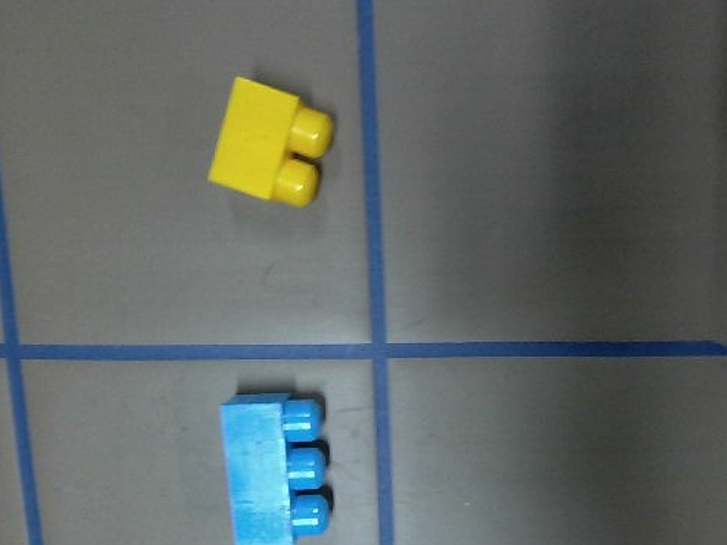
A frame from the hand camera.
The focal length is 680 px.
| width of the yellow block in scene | 2.2 in. |
